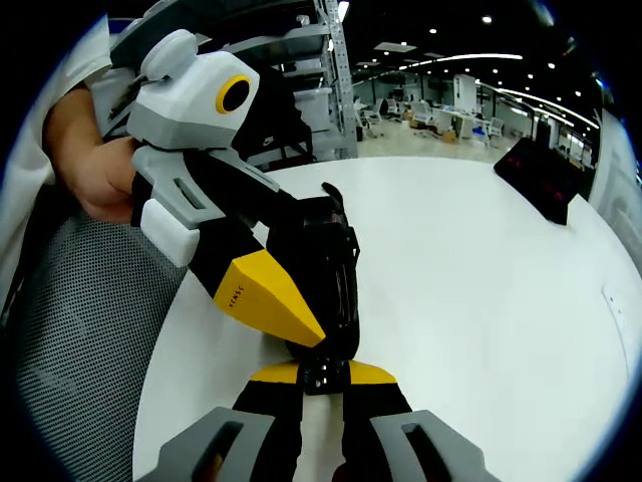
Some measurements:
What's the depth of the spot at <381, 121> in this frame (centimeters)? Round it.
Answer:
The depth is 413 cm.
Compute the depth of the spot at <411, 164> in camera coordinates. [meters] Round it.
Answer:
I'd say 0.40 m.
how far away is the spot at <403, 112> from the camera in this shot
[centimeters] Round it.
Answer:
398 cm.
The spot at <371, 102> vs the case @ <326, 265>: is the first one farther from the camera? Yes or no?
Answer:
Yes
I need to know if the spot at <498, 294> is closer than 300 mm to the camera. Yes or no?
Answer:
Yes
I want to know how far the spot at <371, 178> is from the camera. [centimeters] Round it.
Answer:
The depth is 36 cm.
